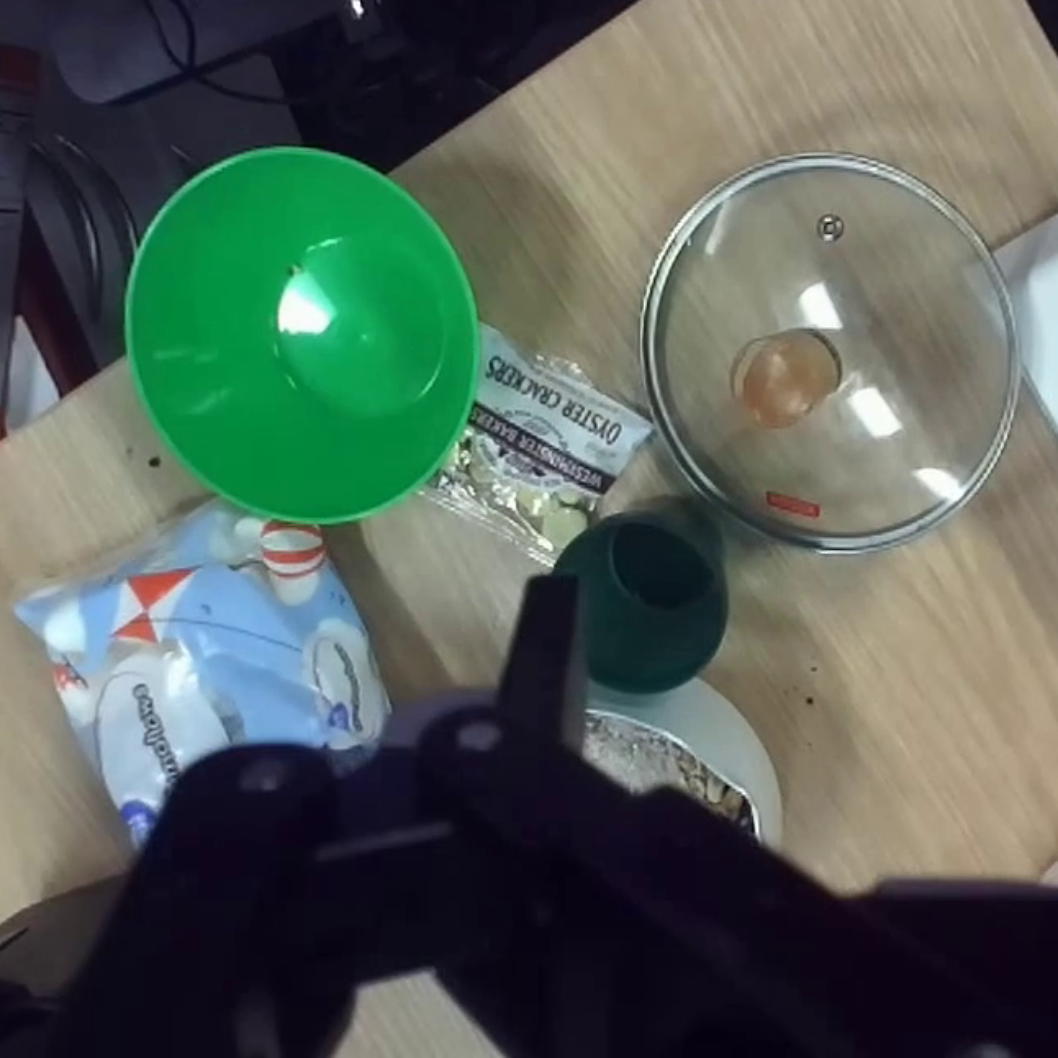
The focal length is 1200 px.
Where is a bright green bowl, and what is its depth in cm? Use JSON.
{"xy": [303, 338], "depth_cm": 57.4}
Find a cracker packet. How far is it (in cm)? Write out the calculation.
Location: (533, 444)
Opposite edges: (483, 523), (574, 366)
Apparent size = √((574 − 483)² + (523 − 366)²) = 181 px
Physical size ≈ 8.7 cm
Distance = focal length × physical size ÷ apparent size = 1200 × 8.7 ÷ 181 = 57.7 cm
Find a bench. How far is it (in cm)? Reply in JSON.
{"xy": [960, 747], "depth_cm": 57.7}
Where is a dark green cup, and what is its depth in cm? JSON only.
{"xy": [657, 632], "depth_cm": 50.8}
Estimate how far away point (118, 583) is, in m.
0.561
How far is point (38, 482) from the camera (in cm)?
60.5
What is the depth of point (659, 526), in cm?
50.6
